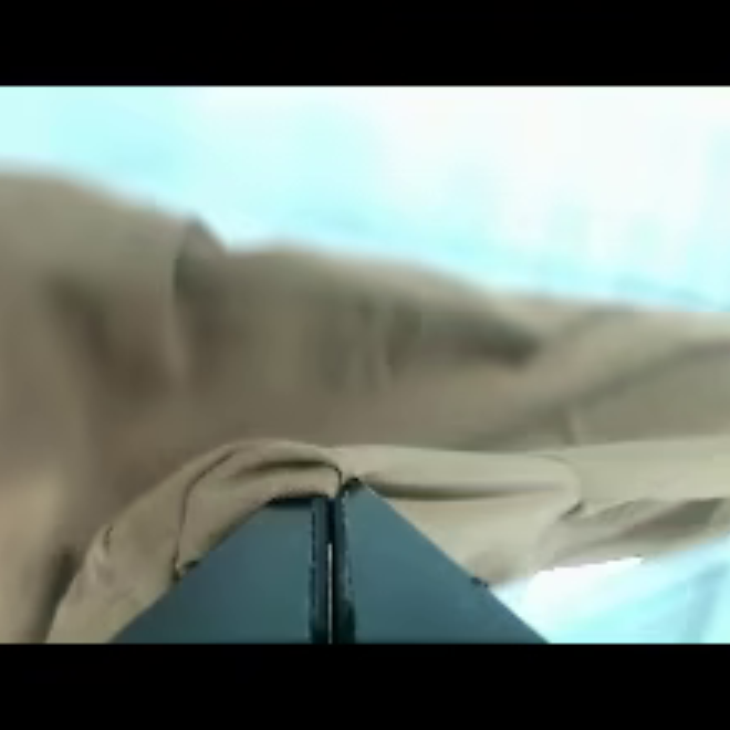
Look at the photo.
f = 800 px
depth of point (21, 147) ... 0.20 meters
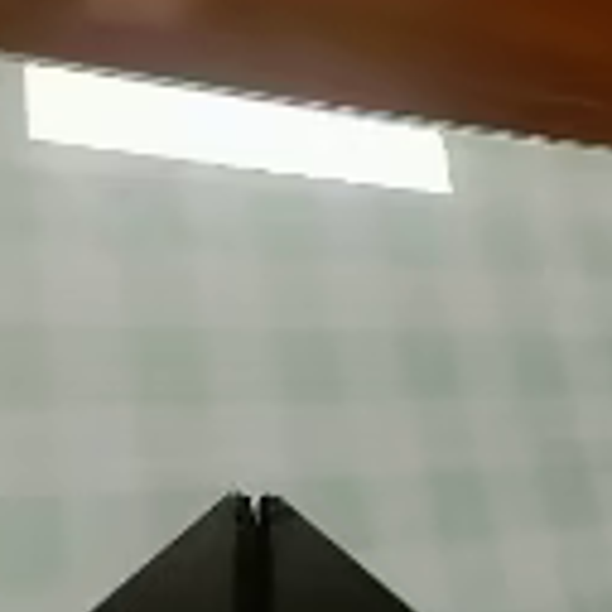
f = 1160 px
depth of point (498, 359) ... 0.63 meters
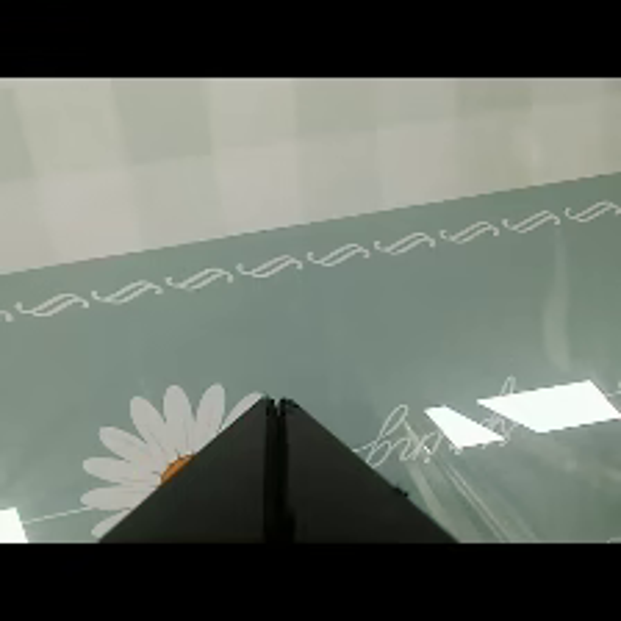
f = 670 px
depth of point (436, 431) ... 0.38 meters
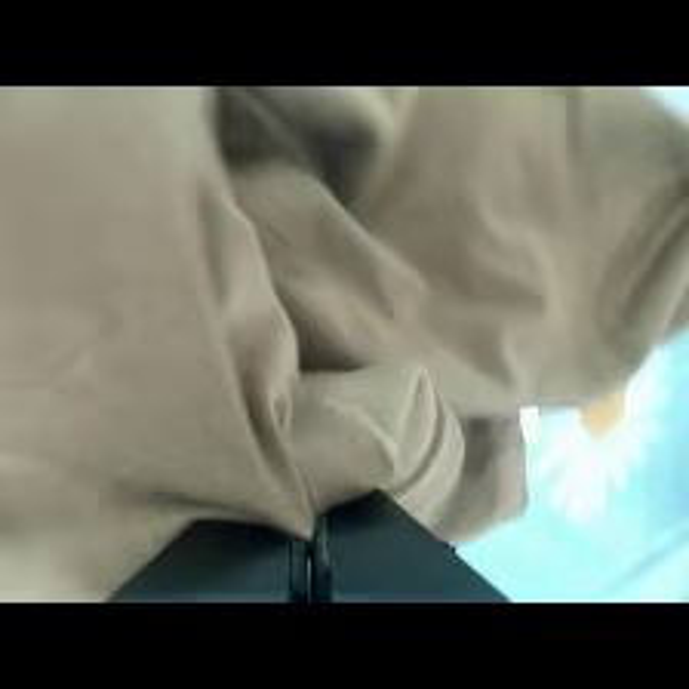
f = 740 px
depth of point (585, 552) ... 0.45 meters
